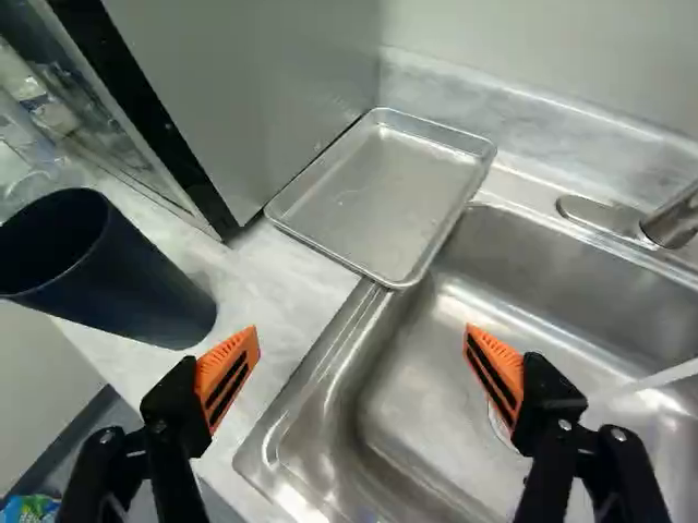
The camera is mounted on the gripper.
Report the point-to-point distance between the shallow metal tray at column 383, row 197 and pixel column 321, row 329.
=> That's roughly 220 mm.
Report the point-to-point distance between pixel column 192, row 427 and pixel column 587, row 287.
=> That's roughly 518 mm.
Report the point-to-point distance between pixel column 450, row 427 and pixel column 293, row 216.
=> That's roughly 425 mm.
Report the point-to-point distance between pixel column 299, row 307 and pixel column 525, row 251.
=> That's roughly 364 mm.
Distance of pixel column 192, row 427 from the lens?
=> The depth is 112 mm.
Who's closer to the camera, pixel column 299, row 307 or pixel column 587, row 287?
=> It's pixel column 299, row 307.
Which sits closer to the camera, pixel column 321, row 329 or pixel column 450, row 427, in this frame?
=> Pixel column 321, row 329 is closer to the camera.
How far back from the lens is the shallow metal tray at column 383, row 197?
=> It's about 396 mm away.
